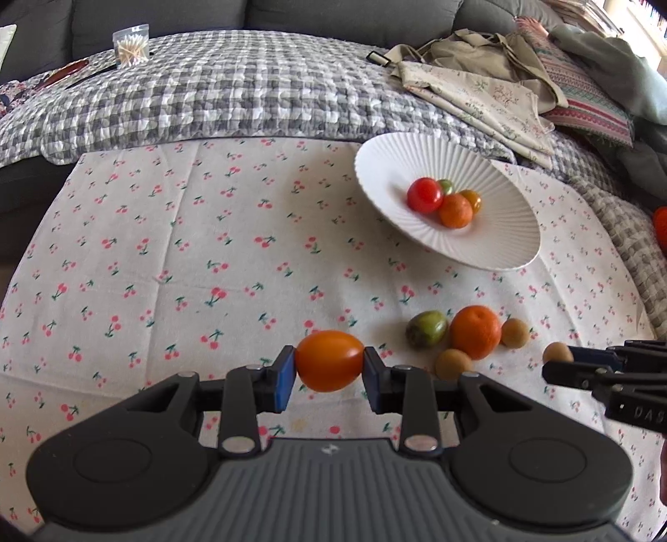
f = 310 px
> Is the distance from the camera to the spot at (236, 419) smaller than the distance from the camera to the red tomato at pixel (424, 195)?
Yes
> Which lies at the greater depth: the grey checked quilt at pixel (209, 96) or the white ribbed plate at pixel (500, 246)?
I'd go with the grey checked quilt.
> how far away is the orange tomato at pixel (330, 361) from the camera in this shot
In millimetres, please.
138 millimetres from the camera.
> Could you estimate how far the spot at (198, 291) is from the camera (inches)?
The spot at (198, 291) sits about 9.0 inches away.
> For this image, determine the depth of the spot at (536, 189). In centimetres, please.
The camera is 39.4 centimetres from the spot at (536, 189).
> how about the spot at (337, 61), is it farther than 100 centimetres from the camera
No
